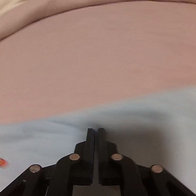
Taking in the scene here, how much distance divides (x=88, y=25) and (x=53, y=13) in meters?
0.16

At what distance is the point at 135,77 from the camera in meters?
0.17

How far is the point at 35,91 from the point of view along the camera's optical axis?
175 millimetres

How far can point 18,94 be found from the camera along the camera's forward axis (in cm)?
17.7

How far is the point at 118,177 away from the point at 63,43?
0.23m

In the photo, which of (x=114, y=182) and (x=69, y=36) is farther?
(x=69, y=36)

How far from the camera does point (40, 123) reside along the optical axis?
0.15 meters

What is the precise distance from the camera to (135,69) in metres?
0.17

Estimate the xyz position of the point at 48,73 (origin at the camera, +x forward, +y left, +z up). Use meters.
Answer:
(0.189, 0.077, 0.039)

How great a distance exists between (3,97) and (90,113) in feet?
0.52

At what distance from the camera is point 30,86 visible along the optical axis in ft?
0.59

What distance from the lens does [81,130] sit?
13.9 cm

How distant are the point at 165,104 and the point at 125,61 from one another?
3.36 inches

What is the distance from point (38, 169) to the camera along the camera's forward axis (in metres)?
0.07

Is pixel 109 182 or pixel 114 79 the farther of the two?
pixel 114 79

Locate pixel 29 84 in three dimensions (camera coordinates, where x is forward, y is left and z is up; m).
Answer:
(0.184, 0.109, 0.022)

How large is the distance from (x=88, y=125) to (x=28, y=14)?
36.3cm

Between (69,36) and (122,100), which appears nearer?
(122,100)

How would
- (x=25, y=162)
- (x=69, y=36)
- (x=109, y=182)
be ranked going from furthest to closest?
(x=69, y=36) > (x=25, y=162) > (x=109, y=182)

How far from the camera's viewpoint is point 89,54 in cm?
19.8

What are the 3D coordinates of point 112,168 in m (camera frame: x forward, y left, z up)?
(0.072, -0.009, -0.044)

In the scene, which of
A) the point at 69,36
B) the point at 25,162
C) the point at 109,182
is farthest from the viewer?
the point at 69,36

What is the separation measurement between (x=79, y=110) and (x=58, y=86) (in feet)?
0.16
